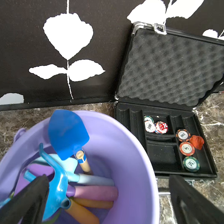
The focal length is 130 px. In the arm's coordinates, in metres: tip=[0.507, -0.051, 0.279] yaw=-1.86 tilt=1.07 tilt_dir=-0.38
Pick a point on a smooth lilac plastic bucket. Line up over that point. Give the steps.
Smooth lilac plastic bucket: at (122, 148)
Going straight down, the gripper lands at: (93, 193)
Gap right in the picture ≈ 0.045 m
Gap up in the picture ≈ 0.063 m
Picture right, in the arm's axes = (cos(yaw), sin(yaw)) = (cos(-1.86), sin(-1.86)) = (-0.285, -0.958)
Picture up, in the arm's axes = (-sin(yaw), cos(yaw)) = (0.958, -0.285)
Move = gap right × picture right + gap up × picture up = 0.045 × (-0.285, -0.958) + 0.063 × (0.958, -0.285) = (0.048, -0.061) m
New position = tip + move = (0.507, -0.051) + (0.048, -0.061) = (0.555, -0.112) m
Length of the move = √(0.048² + (-0.061)²) = 0.078 m
Lined up before moving (within 0.02 m)? 0.078 ≥ 0.02, so no
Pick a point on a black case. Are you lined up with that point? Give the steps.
Black case: at (161, 156)
Going straight down, the gripper lands at: (93, 193)
Gap right in the picture ≈ 0.200 m
Gap up in the picture ≈ 0.092 m
Picture right, in the arm's axes = (cos(yaw), sin(yaw)) = (cos(-1.86), sin(-1.86)) = (-0.285, -0.958)
Picture up, in the arm's axes = (-sin(yaw), cos(yaw)) = (0.958, -0.285)
Move = gap right × picture right + gap up × picture up = 0.200 × (-0.285, -0.958) + 0.092 × (0.958, -0.285) = (0.031, -0.218) m
New position = tip + move = (0.507, -0.051) + (0.031, -0.218) = (0.538, -0.269) m
Length of the move = √(0.031² + (-0.218)²) = 0.220 m
Lined up (within 0.02 m)? 0.220 ≥ 0.02, so no
